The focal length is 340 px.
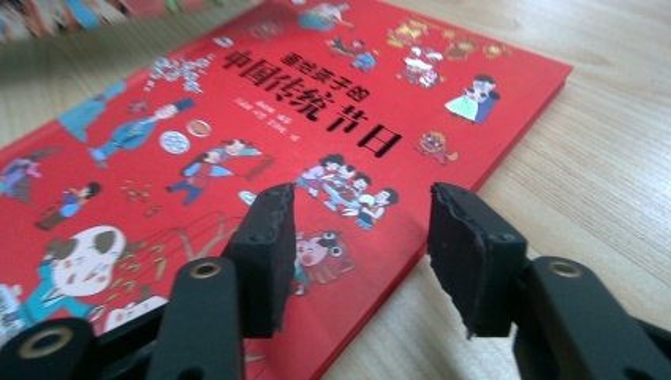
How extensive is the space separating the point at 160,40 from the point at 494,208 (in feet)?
0.734

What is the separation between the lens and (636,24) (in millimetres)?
187

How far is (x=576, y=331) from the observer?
0.171 ft

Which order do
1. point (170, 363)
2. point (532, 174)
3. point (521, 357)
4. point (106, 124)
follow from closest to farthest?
1. point (170, 363)
2. point (521, 357)
3. point (532, 174)
4. point (106, 124)

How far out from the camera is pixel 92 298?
111 millimetres

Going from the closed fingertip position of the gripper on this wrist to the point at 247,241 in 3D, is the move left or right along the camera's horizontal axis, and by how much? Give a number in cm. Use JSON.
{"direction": "left", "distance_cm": 2.6}

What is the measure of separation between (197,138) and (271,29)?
87 millimetres

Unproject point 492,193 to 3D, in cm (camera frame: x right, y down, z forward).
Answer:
(6.2, 0.1, 13.4)

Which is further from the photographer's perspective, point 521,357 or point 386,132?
point 386,132

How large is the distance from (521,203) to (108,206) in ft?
0.522

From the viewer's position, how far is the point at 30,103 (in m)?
0.195

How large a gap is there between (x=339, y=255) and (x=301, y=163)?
42 millimetres

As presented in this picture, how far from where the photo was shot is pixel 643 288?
10.8 centimetres

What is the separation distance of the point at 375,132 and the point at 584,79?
11.1cm

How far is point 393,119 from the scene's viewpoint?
146 mm

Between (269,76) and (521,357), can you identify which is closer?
(521,357)

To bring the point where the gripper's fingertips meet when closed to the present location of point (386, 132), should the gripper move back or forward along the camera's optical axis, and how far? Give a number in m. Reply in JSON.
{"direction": "forward", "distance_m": 0.030}

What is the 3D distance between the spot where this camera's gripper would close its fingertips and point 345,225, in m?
0.009

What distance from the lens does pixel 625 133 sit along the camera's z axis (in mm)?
145

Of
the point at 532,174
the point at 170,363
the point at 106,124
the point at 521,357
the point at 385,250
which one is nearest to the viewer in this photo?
the point at 170,363

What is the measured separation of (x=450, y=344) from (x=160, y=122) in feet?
0.492

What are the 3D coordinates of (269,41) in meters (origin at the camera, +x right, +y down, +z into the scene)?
(-0.035, -0.082, 0.189)

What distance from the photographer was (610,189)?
130 mm

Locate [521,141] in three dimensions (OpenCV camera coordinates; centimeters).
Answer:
(8.1, -2.1, 14.8)

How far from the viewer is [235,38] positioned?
0.195 meters

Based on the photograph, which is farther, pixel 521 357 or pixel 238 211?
pixel 238 211

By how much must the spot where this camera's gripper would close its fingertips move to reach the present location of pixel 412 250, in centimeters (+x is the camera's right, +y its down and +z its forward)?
(1.6, 1.1, -0.1)
